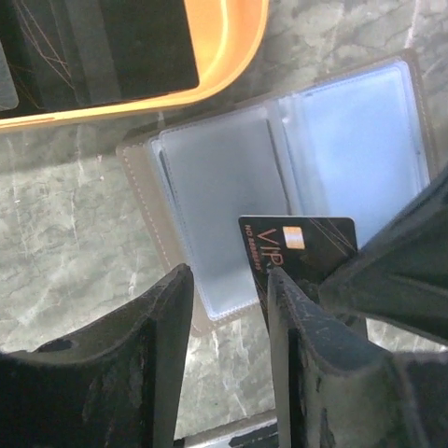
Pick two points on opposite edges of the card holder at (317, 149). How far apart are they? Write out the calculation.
Real span ≈ 16.0 cm
Edges: (156, 241), (429, 130)
Span in the image = √((429 − 156)² + (241 − 130)²) = 295 px
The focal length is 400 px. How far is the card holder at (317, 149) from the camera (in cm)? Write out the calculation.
Distance from the camera = focal length × real span ÷ span in the image = 400 × 16.0 ÷ 295 = 21.7 cm
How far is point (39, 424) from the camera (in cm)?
4.5
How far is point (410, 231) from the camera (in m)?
0.140
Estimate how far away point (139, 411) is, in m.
0.075
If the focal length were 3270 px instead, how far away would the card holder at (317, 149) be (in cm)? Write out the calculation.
Distance from the camera = focal length × real span ÷ span in the image = 3270 × 16.0 ÷ 295 = 177.4 cm
